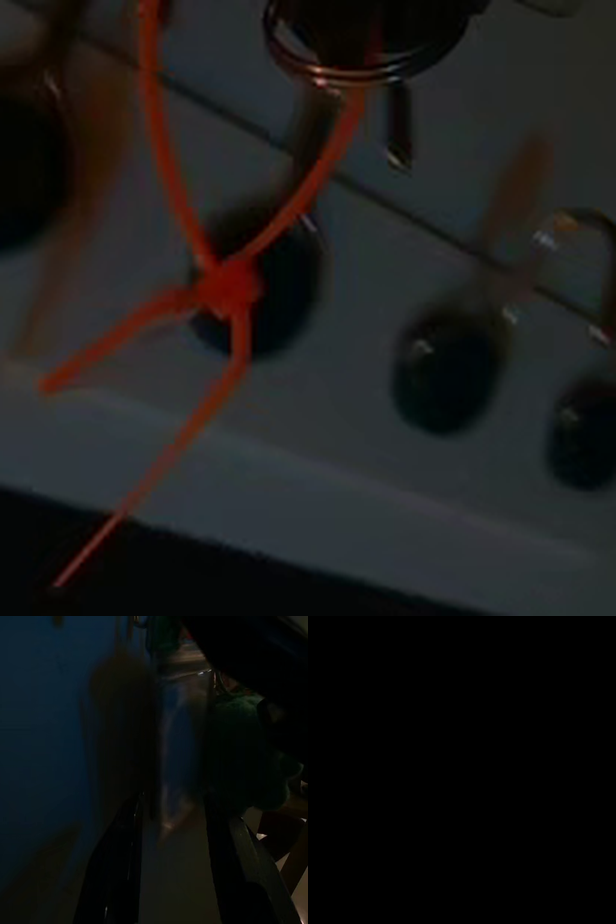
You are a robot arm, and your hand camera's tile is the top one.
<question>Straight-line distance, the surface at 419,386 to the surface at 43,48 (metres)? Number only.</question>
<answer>0.103</answer>
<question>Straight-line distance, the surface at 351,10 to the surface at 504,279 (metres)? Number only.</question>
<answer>0.144</answer>
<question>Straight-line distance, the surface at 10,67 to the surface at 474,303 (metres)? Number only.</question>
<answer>0.107</answer>
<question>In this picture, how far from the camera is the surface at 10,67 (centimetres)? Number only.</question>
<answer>16.4</answer>
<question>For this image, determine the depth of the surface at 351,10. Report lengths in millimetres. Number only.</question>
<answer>97</answer>
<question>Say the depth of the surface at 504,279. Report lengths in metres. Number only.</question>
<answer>0.235</answer>
